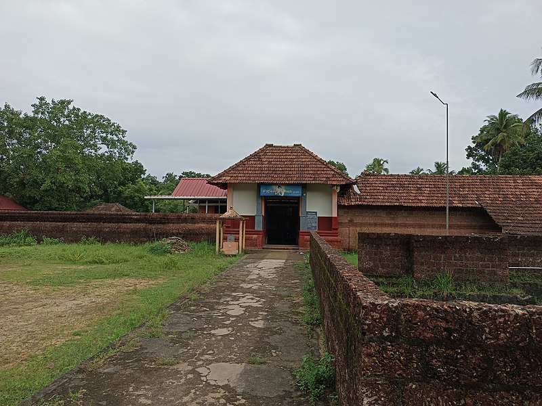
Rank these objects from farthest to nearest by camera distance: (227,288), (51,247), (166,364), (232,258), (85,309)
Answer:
(51,247), (232,258), (227,288), (85,309), (166,364)

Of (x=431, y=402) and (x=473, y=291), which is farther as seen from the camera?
(x=473, y=291)

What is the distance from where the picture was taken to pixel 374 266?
884 centimetres

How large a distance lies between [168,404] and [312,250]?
6.54 metres

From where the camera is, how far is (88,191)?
79.9 feet

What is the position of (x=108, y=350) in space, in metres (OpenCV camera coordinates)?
(-1.81, 1.64, 4.28)

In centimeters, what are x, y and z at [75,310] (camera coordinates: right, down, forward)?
(-319, 176, 627)

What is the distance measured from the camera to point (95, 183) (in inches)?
1093

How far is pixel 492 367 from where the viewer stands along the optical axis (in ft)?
6.20

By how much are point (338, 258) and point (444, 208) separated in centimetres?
1255

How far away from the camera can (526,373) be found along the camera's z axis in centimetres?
186

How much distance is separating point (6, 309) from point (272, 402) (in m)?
5.46

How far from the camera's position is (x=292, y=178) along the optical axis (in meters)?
15.2

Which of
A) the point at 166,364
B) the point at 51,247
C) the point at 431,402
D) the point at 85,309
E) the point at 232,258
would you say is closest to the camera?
the point at 431,402

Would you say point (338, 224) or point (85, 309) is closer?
point (85, 309)

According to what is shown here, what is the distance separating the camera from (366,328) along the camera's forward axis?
205 cm

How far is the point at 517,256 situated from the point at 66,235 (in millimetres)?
16819

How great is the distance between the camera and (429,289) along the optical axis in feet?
27.1

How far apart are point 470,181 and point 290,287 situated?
1246 centimetres

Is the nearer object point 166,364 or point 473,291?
point 166,364

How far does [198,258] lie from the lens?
1280 cm

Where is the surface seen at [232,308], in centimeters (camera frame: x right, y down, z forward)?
(-62, 172, 625)

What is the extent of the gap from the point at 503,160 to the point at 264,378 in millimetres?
26996
